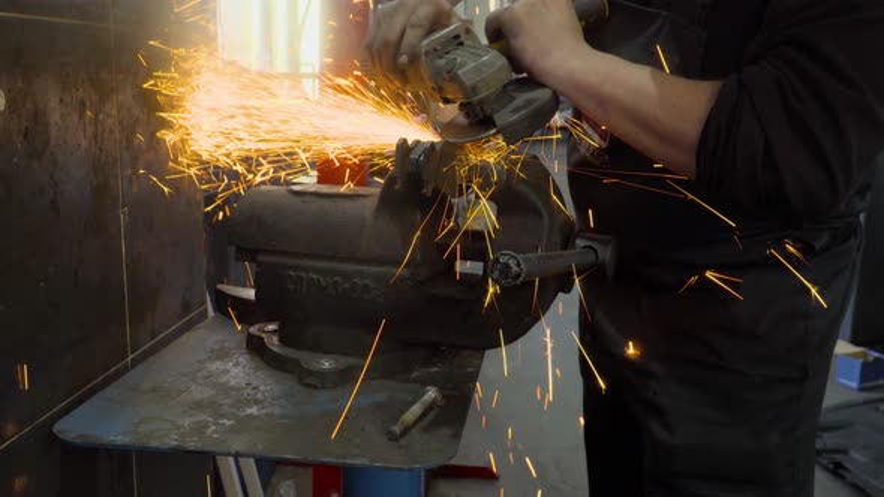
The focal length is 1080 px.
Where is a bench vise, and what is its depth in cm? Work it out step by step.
Pixel: (402, 264)
Edge pixels: (255, 288), (609, 243)
Size in pixels = √((609 − 255)² + (288 − 243)²) = 357 px
True size ≈ 39.3 cm
Distance = focal length × true size / size in pixels = 1080 × 39.3 / 357 = 118.9 cm
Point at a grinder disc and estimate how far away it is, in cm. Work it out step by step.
Pixel: (507, 114)
Edge pixels: (442, 138), (558, 96)
Size in pixels = √((558 − 442)² + (138 − 96)²) = 123 px
True size ≈ 12.6 cm
Distance = focal length × true size / size in pixels = 1080 × 12.6 / 123 = 110.6 cm
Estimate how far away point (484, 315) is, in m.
1.21
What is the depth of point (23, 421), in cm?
110.1
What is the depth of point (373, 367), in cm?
120.7
